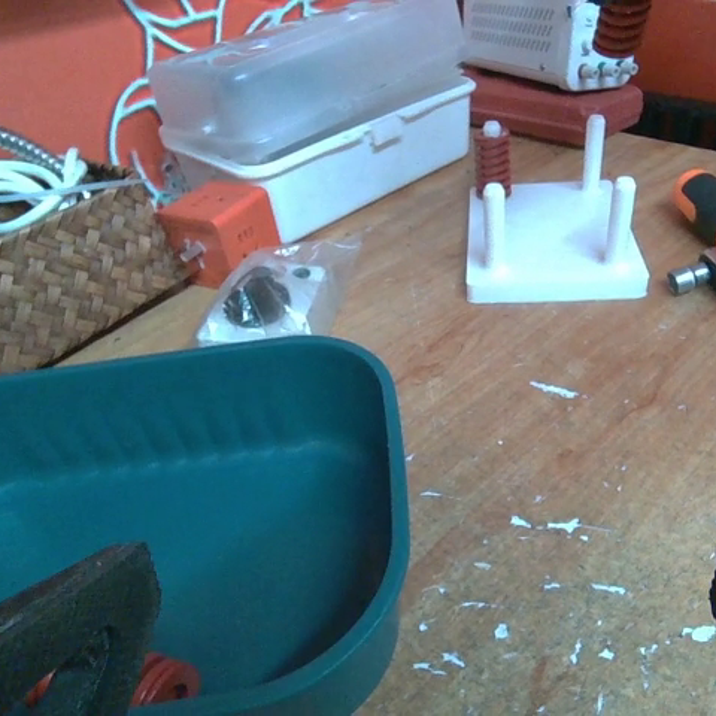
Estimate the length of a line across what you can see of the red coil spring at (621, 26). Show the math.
Physical size ≈ 2.6 cm
Edge pixels: (599, 22), (644, 31)
Apparent size = √((644 − 599)² + (31 − 22)²) = 46 px
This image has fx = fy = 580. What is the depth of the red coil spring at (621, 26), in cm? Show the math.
Depth = focal length × physical size / apparent size = 580 × 2.6 / 46 = 32.8 cm
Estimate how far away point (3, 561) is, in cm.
26.5
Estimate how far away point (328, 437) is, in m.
0.296
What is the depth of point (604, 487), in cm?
27.2
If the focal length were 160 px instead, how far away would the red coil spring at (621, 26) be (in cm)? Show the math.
Depth = focal length × physical size / apparent size = 160 × 2.6 / 46 = 9.0 cm
